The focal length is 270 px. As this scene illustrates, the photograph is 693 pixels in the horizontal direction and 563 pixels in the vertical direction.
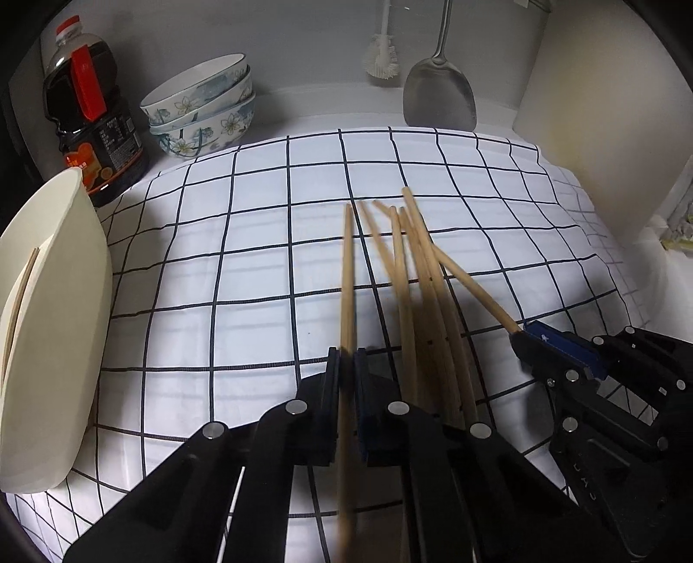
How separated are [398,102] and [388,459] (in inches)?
14.92

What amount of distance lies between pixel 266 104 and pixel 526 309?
0.35m

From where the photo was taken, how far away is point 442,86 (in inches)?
8.08

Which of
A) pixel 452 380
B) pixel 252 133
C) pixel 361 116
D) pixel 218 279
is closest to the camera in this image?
pixel 452 380

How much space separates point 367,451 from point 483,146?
28.6cm

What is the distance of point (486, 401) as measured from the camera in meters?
0.12

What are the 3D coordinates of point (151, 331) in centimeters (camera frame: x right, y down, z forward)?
(-12.0, 2.6, 13.1)

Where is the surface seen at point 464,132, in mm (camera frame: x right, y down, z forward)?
(123, -163, 222)

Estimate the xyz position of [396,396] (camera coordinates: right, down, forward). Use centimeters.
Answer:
(1.8, 3.8, 8.9)

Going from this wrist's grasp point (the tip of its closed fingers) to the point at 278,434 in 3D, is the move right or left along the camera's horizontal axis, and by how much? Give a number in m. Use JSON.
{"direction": "left", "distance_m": 0.019}

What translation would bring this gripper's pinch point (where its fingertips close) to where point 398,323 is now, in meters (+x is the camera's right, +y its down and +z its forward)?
(0.028, -0.016, 0.011)

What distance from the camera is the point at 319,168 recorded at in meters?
0.20

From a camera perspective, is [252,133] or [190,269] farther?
[252,133]

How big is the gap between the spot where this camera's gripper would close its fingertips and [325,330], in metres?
0.02

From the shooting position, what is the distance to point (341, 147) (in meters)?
0.21

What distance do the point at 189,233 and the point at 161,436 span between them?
143mm

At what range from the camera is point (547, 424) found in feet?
0.35

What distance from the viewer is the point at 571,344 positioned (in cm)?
10.1

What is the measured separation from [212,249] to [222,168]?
84mm

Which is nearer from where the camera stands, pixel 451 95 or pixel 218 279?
pixel 218 279

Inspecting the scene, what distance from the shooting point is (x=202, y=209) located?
0.18 metres

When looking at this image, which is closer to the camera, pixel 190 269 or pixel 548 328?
pixel 548 328

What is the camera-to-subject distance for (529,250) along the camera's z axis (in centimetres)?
17.3

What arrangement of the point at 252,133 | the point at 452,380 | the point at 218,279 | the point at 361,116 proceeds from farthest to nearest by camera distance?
the point at 361,116 > the point at 252,133 > the point at 218,279 > the point at 452,380

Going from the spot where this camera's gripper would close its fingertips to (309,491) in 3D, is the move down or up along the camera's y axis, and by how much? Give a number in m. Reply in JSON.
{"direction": "down", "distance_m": 0.057}

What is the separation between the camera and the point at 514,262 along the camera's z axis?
0.547ft

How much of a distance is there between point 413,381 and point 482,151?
239 millimetres
